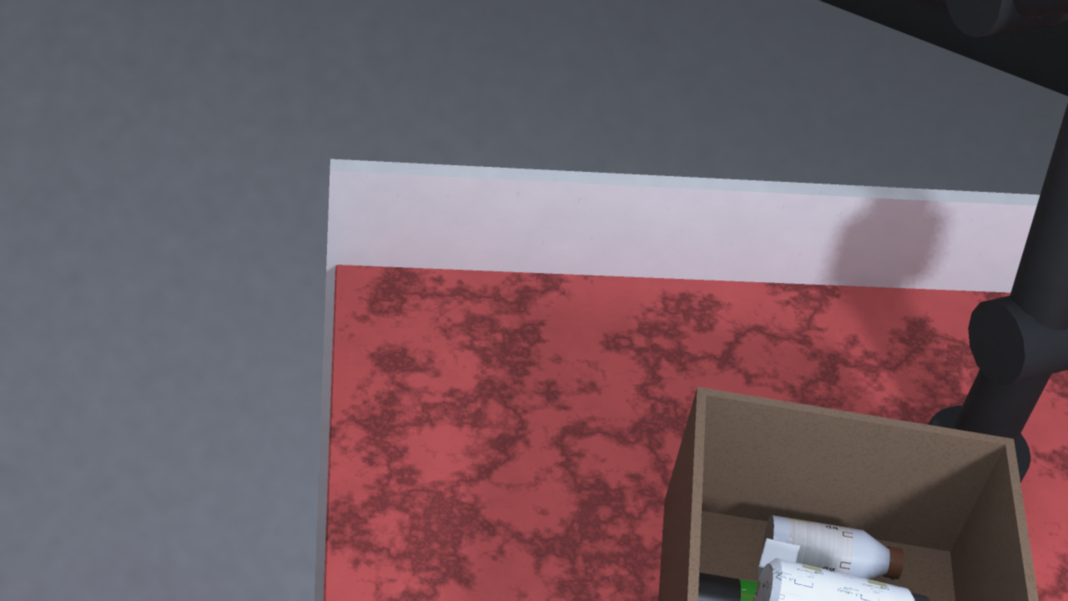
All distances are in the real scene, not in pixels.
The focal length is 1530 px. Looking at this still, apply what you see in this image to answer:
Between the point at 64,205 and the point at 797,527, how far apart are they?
1.87 metres

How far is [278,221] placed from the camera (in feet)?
9.64

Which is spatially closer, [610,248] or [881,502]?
[881,502]

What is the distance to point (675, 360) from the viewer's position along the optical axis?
1693 mm

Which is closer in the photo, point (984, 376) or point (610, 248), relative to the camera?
point (984, 376)

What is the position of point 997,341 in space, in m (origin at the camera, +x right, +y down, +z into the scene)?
(0.447, 0.040, 1.480)

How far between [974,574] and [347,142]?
76.65 inches

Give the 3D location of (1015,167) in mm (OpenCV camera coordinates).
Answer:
(1052, -291, 3349)

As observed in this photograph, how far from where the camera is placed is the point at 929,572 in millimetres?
1522

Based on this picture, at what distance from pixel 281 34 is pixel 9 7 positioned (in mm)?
585

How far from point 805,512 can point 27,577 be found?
51.66 inches

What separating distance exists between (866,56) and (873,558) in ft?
7.61

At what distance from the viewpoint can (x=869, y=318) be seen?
1.78 metres

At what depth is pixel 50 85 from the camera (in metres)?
3.15

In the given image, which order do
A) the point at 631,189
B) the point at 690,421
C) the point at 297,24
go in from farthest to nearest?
the point at 297,24
the point at 631,189
the point at 690,421

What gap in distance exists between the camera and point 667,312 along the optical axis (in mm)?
1746

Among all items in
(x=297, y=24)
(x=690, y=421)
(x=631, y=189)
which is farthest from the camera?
(x=297, y=24)

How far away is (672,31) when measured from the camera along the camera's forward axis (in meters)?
3.56

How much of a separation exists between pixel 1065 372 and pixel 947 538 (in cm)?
33.6

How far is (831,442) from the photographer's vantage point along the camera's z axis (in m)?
1.45

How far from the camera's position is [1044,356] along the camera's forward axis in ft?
4.78

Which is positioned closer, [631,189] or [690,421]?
[690,421]

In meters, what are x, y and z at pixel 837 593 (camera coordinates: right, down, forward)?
(0.257, 0.248, 1.301)
